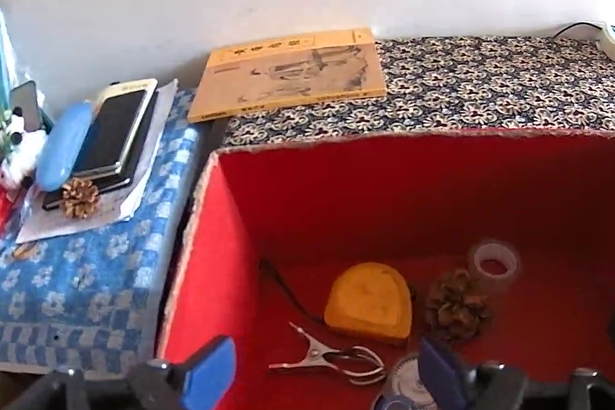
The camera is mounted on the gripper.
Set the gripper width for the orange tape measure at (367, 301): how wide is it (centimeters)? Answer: 6.0cm
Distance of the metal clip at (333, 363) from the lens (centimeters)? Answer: 28.9cm
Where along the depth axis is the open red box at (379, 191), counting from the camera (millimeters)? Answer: 288mm
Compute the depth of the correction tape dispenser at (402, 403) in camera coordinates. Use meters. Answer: 0.263m
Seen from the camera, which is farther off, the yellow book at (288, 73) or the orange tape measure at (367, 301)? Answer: the yellow book
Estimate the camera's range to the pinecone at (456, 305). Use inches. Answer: 10.8in
